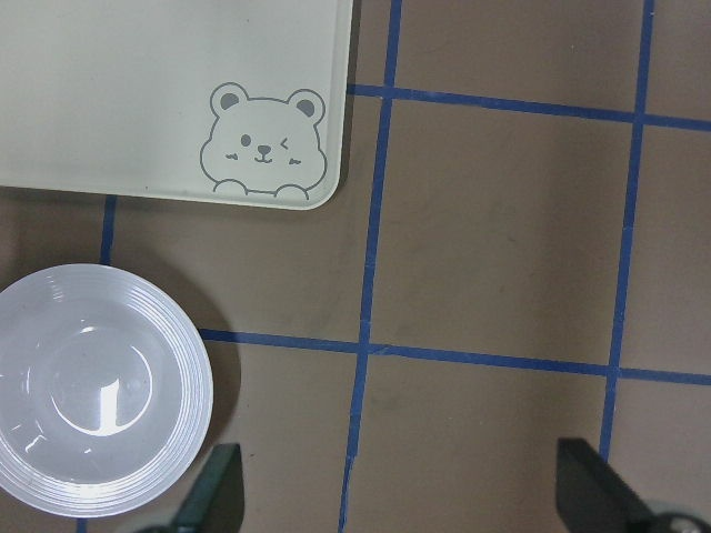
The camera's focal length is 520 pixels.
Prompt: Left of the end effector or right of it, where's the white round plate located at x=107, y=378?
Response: left

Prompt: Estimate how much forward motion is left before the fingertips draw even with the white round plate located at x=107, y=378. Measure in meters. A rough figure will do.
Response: approximately 0.31 meters

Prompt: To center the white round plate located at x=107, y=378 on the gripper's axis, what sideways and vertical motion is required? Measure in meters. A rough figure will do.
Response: left by 0.25 meters and down by 0.08 meters

